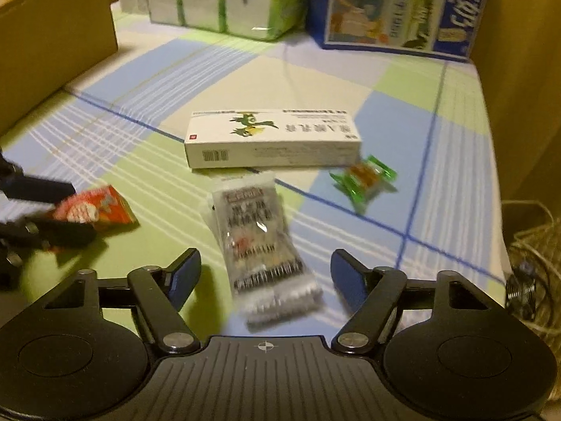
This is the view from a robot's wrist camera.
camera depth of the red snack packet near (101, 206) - 17.4 cm.
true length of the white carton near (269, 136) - 12.6 cm.
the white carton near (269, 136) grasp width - 4.4 cm.
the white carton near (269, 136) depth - 20.6 cm.
